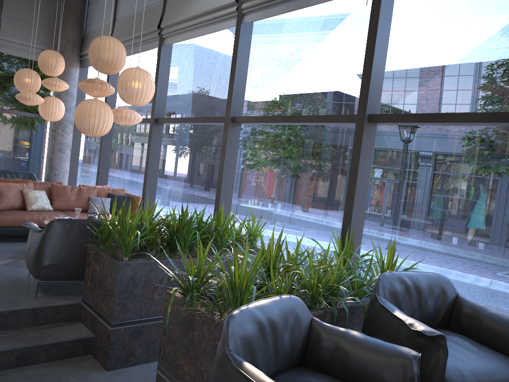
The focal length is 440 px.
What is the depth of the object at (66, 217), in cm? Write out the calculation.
Edges: (54, 218), (76, 218)
Real span ≈ 30.0 cm
Span in the image = 76 - 54 = 22 px
Depth = focal length * real span / span in the image = 440 * 30.0 / 22 = 600.0 cm
